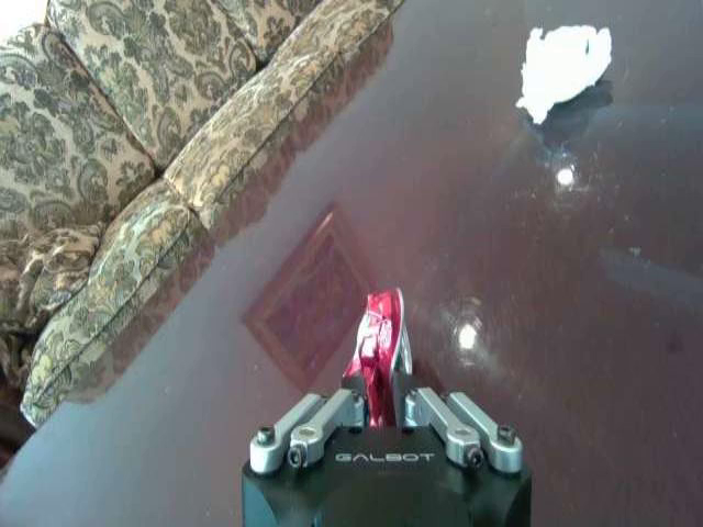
(1) What distance separates the point at <388, 122> from the camera in cm? Leave out the unit.
Solution: 53.5
(2) What is the depth value of the point at <60, 424> in cm? Leave out the unit.
Solution: 54.3
(3) What's the length of the vector from the point at <414, 122> to the point at <388, 122> in cm? Leave out the unit.
Solution: 5.2
(4) Length of the straight line joining the point at <60, 424> and the point at <58, 123> in cm? Leave out the unit.
Solution: 107.0
(5) How far is the point at <644, 373> from where the picture was taken in cm? Leave out the unit.
Solution: 20.2
(6) Nearer to camera: the point at <58, 123>, or the point at <247, 56>?
Solution: point at <58, 123>
(7) distance from the point at <268, 384> to the point at <247, 56> in cm? Leave out the unit.
Solution: 143.2
